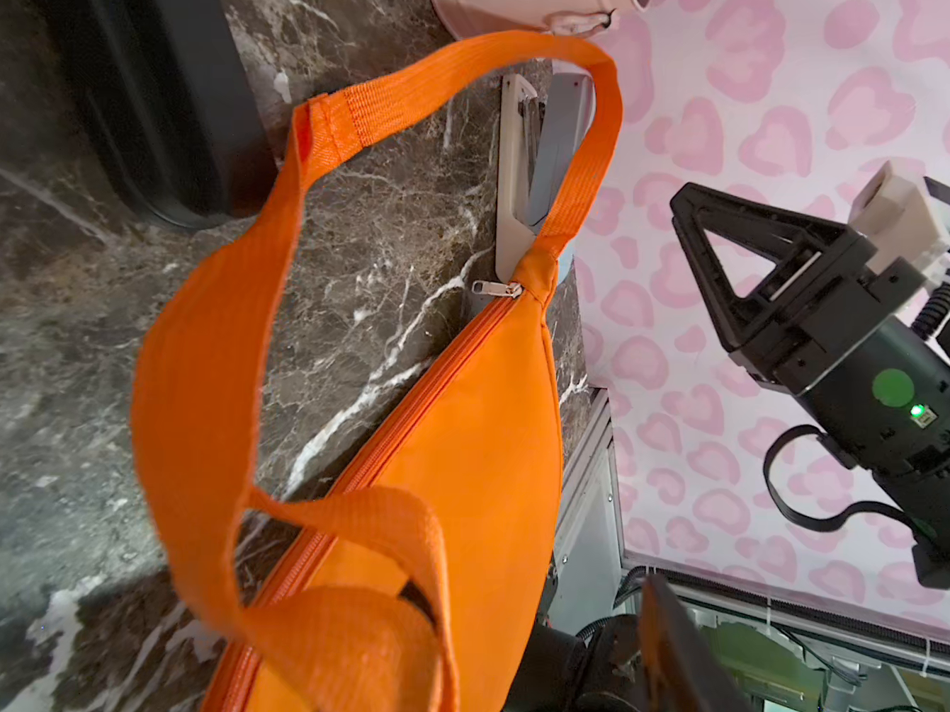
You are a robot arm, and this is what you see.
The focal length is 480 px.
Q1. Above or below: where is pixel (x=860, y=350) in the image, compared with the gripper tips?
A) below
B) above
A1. B) above

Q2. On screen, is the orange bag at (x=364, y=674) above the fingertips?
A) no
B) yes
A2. A) no

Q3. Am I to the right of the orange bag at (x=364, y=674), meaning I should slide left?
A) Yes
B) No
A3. A) Yes

